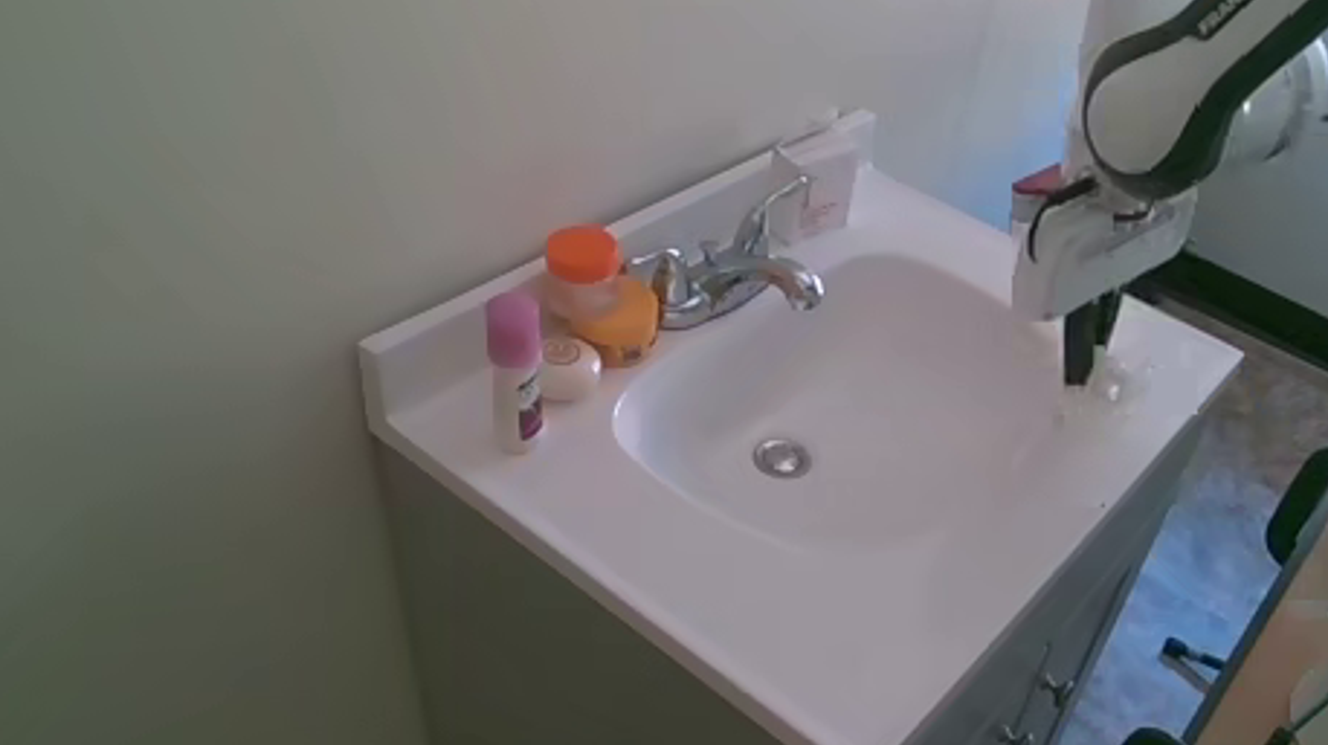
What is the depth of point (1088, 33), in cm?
80.2
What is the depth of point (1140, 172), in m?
0.707
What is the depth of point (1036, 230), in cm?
82.1
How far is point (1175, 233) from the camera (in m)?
0.941
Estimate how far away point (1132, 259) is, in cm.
90.7
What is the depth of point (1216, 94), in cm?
66.0
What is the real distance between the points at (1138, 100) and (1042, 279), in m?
0.176
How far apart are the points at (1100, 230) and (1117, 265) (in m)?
0.051
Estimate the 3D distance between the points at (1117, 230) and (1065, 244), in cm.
7.3
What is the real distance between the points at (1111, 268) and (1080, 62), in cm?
15.8
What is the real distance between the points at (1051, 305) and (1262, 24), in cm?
26.1
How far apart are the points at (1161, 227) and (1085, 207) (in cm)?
10.3
